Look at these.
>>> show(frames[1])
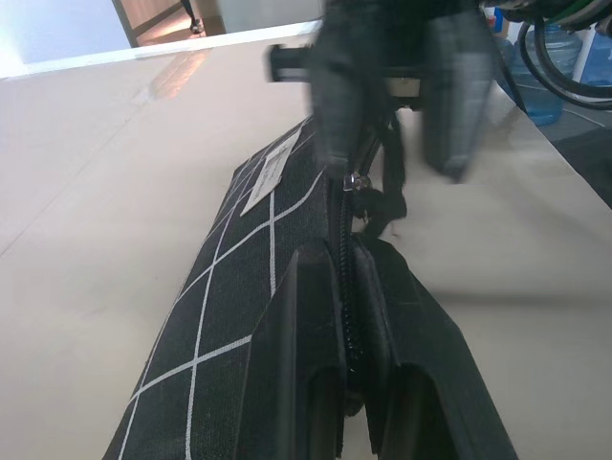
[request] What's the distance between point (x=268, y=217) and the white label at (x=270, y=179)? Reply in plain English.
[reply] It's about 33 millimeters.
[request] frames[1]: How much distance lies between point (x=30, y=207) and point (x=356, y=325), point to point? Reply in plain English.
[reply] It's about 379 millimeters.
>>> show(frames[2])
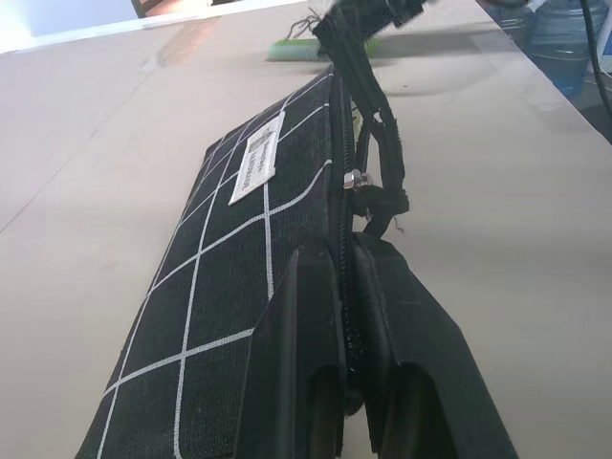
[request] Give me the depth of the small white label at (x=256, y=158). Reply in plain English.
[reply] 182 millimeters from the camera.
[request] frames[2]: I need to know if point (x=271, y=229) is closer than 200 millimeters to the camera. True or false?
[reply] True.
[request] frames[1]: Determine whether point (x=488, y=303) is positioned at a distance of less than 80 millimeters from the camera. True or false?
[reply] False.
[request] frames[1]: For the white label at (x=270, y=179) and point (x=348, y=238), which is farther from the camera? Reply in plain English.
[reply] It would be the white label at (x=270, y=179).
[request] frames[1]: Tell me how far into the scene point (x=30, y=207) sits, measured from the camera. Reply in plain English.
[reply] Close to 341 millimeters.
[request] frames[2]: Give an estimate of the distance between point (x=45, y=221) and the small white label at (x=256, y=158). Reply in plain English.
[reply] Around 213 millimeters.
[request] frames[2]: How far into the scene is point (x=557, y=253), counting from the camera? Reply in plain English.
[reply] Estimated at 179 millimeters.
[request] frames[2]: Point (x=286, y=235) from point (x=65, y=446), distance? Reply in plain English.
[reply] The distance is about 141 millimeters.
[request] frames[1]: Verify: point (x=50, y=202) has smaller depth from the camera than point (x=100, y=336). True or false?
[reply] False.
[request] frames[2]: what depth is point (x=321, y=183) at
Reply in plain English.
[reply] 123 millimeters or so.
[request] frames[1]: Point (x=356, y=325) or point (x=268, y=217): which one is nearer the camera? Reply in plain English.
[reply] Point (x=356, y=325).
